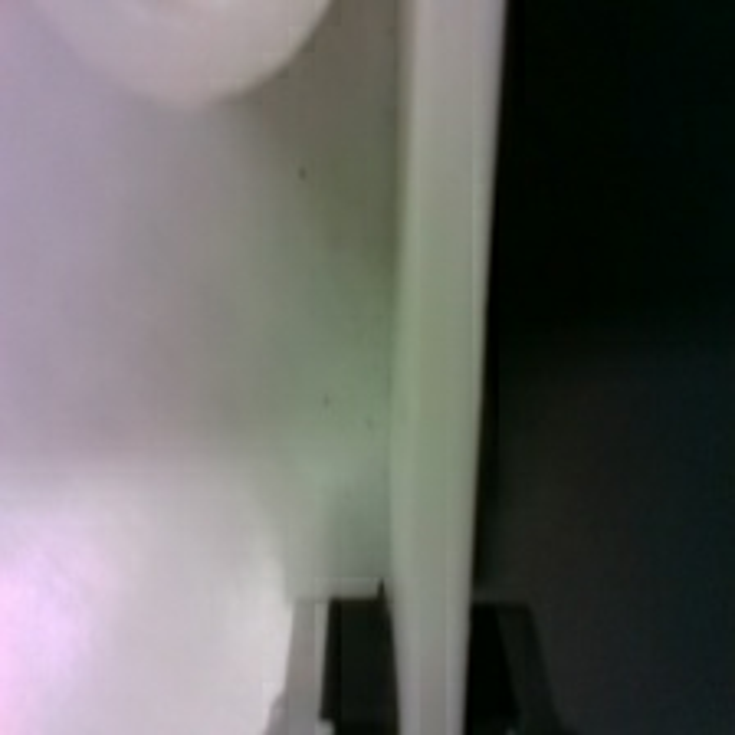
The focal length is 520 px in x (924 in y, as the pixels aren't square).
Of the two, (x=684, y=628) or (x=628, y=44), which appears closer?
(x=628, y=44)

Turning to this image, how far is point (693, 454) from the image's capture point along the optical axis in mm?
90

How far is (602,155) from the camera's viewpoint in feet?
0.26

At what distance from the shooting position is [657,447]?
8.8 centimetres

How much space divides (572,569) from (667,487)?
0.02m

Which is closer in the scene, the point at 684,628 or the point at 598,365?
the point at 598,365

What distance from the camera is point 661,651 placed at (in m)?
0.10

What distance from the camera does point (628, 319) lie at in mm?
81

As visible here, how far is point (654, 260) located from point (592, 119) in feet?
0.06

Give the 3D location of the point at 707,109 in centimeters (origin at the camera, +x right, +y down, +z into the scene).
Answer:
(5.0, -2.1, 7.7)

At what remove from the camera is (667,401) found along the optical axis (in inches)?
3.43

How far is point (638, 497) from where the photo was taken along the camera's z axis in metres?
0.09

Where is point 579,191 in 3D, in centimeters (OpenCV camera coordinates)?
(3.1, -1.4, 7.8)

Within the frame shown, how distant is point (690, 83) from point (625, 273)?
18mm

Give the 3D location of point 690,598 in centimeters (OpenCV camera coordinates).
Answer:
(5.9, 2.5, 9.7)

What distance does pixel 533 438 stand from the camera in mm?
75

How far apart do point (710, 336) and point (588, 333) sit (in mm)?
26

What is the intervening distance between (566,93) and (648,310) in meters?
0.03

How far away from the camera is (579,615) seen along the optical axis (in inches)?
3.25
